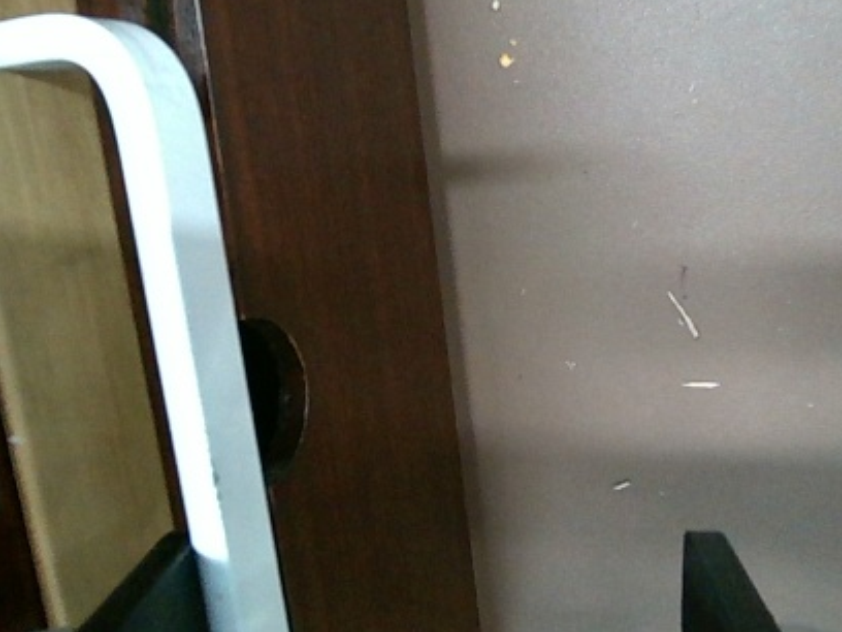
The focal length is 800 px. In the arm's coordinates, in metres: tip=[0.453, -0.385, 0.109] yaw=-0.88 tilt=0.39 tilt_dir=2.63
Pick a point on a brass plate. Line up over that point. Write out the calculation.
Brass plate: pixel (29, 261)
Where the gripper would land: (592, 356)
Gap right in the image ≈ -0.060 m
Gap up in the image ≈ 0.066 m
Image right, in the arm's axes = (cos(yaw), sin(yaw)) = (cos(-0.88), sin(-0.88)) = (0.637, -0.771)
Image up, in the arm's axes = (-sin(yaw), cos(yaw)) = (0.771, 0.637)
Move = gap right · image right + gap up · image up = -0.060 · (0.637, -0.771) + 0.066 · (0.771, 0.637) = (0.013, 0.088) m
Target = tip + move = (0.453, -0.385) + (0.013, 0.088) = (0.466, -0.297) m
Length of the move = √(0.013² + 0.088²) = 0.089 m
Lined up before moving (within 0.02 m)? 0.089 ≥ 0.02, so no
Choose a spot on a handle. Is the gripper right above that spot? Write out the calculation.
Handle: pixel (172, 323)
Where the gripper would land: (592, 356)
Gap right in the image ≈ -0.030 m
Gap up in the image ≈ 0.057 m
Image right, in the arm's axes = (cos(yaw), sin(yaw)) = (cos(-0.88), sin(-0.88)) = (0.637, -0.771)
Image up, in the arm's axes = (-sin(yaw), cos(yaw)) = (0.771, 0.637)
Move = gap right · image right + gap up · image up = -0.030 · (0.637, -0.771) + 0.057 · (0.771, 0.637) = (0.025, 0.059) m
Target = tip + move = (0.453, -0.385) + (0.025, 0.059) = (0.478, -0.326) m
Length of the move = √(0.025² + 0.059²) = 0.064 m
Lined up (within 0.02 m)? 0.064 ≥ 0.02, so no
